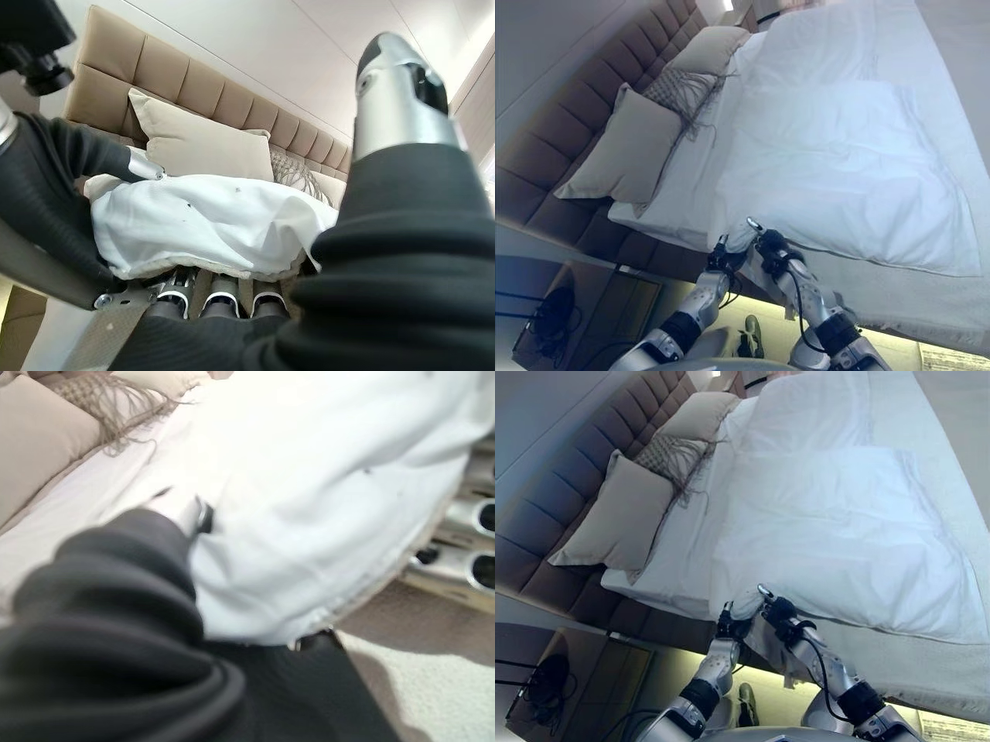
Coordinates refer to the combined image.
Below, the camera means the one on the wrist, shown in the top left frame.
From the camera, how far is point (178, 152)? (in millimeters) approx. 906mm
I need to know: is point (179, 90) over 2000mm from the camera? no
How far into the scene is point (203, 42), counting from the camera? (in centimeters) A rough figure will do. approx. 118cm
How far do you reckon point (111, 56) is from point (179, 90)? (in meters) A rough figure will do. approx. 0.28m
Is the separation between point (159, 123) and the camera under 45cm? no
